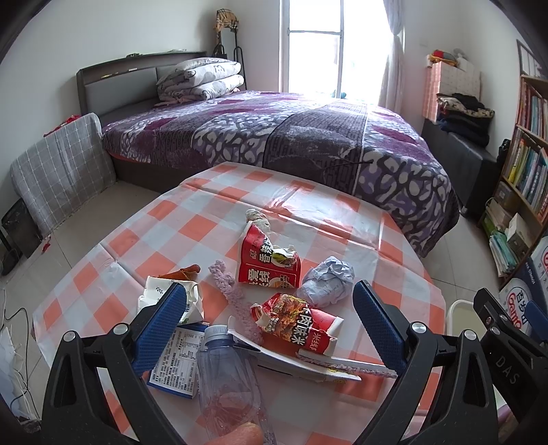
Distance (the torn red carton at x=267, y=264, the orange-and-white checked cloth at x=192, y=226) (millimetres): 187
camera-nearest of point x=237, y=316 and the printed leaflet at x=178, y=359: printed leaflet at x=178, y=359
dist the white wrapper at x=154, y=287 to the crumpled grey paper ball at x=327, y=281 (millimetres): 222
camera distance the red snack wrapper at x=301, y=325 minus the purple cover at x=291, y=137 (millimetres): -344
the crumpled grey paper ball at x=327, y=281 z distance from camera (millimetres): 246
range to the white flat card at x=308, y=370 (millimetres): 167
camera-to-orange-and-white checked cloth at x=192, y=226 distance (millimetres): 377
